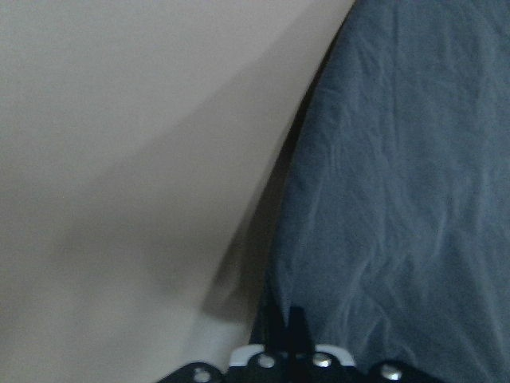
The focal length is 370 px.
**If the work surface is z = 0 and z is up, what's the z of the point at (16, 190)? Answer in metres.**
Its height is 0.000m.

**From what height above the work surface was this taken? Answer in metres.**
It's 0.158m up.

